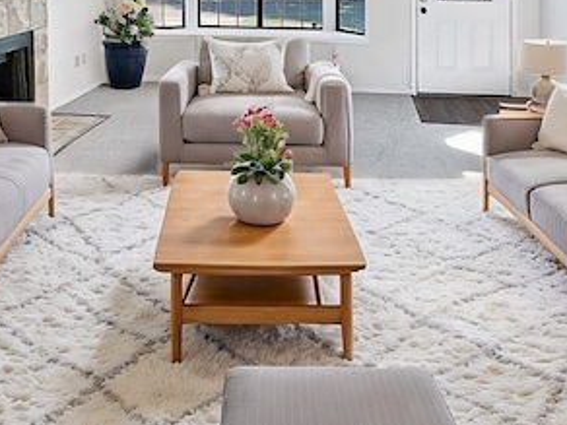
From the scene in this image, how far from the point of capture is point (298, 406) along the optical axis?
88.0 inches

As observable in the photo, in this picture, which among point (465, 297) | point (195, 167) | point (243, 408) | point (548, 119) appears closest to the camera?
point (243, 408)

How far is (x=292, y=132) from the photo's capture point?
18.7ft

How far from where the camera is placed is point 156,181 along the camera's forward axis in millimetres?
5840

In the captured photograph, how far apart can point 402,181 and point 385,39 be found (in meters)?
4.22

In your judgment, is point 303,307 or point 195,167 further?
point 195,167

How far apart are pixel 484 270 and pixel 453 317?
59 centimetres

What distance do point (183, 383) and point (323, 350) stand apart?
536 millimetres

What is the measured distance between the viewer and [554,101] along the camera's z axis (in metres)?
4.92

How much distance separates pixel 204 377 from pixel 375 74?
7060 millimetres

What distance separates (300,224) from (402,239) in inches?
42.7

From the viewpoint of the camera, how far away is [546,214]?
4.11m

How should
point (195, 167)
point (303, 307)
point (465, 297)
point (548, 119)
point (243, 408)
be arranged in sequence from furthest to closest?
point (195, 167) → point (548, 119) → point (465, 297) → point (303, 307) → point (243, 408)

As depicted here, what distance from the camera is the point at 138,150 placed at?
6.76 meters

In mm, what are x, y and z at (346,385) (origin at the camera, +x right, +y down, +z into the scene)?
(146, 401, 2348)

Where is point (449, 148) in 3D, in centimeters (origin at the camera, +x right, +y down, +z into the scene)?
(117, -46, 696)

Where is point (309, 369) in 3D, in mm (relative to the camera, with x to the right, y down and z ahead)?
(62, 382, 2448)

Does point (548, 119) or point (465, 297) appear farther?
point (548, 119)

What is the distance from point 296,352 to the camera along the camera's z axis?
11.2 ft

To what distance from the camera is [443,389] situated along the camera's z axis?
316 centimetres

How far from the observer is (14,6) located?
23.2 feet

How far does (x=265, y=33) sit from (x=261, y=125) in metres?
6.59
